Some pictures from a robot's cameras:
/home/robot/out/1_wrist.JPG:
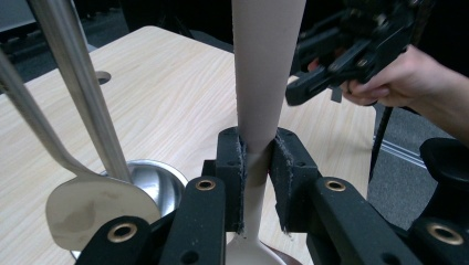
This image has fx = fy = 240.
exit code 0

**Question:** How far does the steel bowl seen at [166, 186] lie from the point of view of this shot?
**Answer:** The z-distance from the camera to the steel bowl seen at [166, 186] is 321 millimetres.

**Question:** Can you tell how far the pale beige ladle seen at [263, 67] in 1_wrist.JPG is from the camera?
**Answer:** The estimated depth of the pale beige ladle seen at [263, 67] in 1_wrist.JPG from the camera is 66 millimetres.

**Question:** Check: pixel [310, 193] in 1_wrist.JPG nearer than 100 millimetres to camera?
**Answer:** yes

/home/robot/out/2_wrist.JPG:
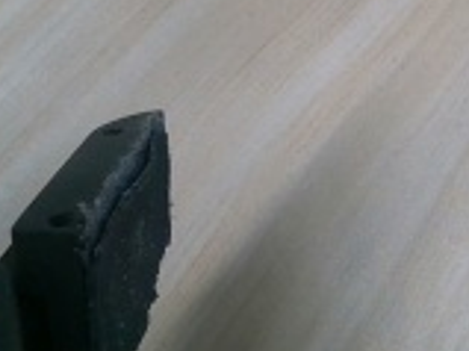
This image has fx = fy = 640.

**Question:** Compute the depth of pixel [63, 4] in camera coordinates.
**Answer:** Measured from the camera, pixel [63, 4] is 160 millimetres away.

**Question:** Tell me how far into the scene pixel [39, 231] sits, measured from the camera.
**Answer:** In camera coordinates, pixel [39, 231] has a depth of 71 millimetres.

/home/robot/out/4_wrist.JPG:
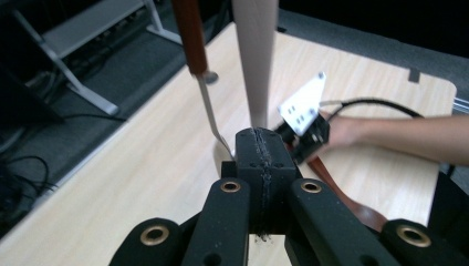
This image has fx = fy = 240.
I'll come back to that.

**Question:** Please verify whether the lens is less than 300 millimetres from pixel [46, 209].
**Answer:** no

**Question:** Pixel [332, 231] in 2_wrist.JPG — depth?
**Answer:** The distance from the camera to pixel [332, 231] in 2_wrist.JPG is 152 millimetres.

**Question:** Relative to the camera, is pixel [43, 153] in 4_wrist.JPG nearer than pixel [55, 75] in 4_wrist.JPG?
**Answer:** yes

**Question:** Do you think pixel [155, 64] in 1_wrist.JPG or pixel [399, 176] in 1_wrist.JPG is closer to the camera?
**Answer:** For pixel [155, 64] in 1_wrist.JPG versus pixel [399, 176] in 1_wrist.JPG, closer to the camera is pixel [155, 64] in 1_wrist.JPG.

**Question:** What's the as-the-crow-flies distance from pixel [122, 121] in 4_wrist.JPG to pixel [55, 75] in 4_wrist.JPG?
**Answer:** The segment joining pixel [122, 121] in 4_wrist.JPG and pixel [55, 75] in 4_wrist.JPG has a length of 717 millimetres.

